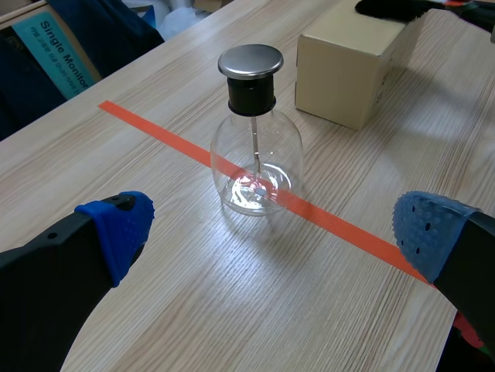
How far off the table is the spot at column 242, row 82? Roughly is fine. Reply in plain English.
The spot at column 242, row 82 is 6 in above the table.

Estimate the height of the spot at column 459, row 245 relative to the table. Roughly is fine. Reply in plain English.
The spot at column 459, row 245 is 8 in above the table.

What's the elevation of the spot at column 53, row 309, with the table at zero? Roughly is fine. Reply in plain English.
Relative to the table, the height of the spot at column 53, row 309 is 8 in.

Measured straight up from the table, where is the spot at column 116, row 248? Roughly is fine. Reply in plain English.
Relative to the table, the height of the spot at column 116, row 248 is 8 in.

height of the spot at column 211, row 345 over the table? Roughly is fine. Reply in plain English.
Relative to the table, the height of the spot at column 211, row 345 is 0 in.

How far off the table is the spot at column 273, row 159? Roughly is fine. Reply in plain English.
The spot at column 273, row 159 is 3 in above the table.

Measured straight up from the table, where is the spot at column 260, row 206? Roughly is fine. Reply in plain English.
Measured up from the table, the spot at column 260, row 206 is at 1 in.

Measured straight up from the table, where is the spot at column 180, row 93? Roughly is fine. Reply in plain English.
Measured up from the table, the spot at column 180, row 93 is at 0 in.

